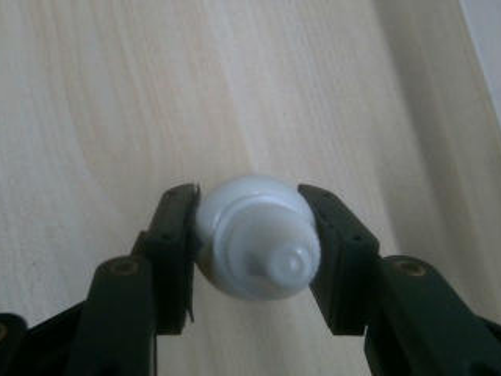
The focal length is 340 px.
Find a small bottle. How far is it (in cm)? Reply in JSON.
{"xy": [259, 254], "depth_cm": 7.2}
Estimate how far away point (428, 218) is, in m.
0.135
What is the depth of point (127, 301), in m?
0.060
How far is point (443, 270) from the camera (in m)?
0.135
